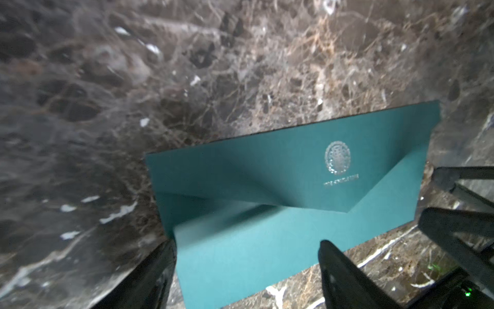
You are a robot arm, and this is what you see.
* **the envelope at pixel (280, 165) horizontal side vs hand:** right
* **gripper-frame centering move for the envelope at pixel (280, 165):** 24 millimeters to the right, 31 millimeters up
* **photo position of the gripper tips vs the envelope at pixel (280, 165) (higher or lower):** lower
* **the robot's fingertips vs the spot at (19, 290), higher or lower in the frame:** higher
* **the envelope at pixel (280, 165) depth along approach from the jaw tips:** 29 millimeters
